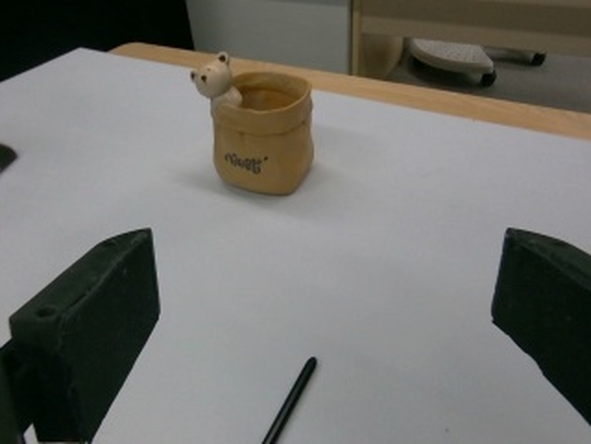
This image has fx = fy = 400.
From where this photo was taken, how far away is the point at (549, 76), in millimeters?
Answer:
1737mm
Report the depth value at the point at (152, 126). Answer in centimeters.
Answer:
43.1cm
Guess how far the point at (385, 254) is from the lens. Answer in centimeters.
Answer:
27.6cm
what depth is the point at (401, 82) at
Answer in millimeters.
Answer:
1832mm
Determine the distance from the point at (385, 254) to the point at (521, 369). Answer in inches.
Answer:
4.0in
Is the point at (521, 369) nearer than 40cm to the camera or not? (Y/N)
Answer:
Y
